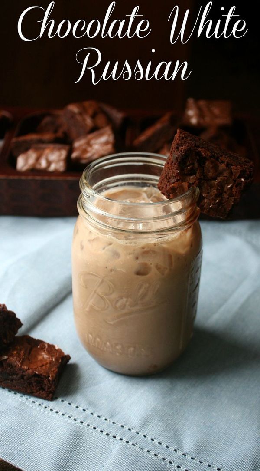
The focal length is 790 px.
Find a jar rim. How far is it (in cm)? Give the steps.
Pixel: (133, 210)
Endpoints: (80, 180), (198, 215)
Apparent span = sqrt((198 - 80)^2 + (215 - 180)^2) = 123 px
Actual span ≈ 7.2 cm
Depth = focal length * actual span / apparent span = 790 * 7.2 / 123 = 46.2 cm
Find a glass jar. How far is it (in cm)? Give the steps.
Pixel: (134, 265)
Endpoints: (128, 153), (139, 373)
Apparent span = sqrt((139 - 128)^2 + (373 - 153)^2) = 220 px
Actual span ≈ 13.2 cm
Depth = focal length * actual span / apparent span = 790 * 13.2 / 220 = 47.4 cm
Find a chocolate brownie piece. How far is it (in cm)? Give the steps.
Pixel: (205, 173)
Endpoints: (168, 157), (243, 190)
Apparent span = sqrt((243 - 168)^2 + (190 - 157)^2) = 82 px
Actual span ≈ 4.7 cm
Depth = focal length * actual span / apparent span = 790 * 4.7 / 82 = 45.3 cm
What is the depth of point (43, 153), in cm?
69.1
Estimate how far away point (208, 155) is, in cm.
44.9
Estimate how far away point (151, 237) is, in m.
0.458
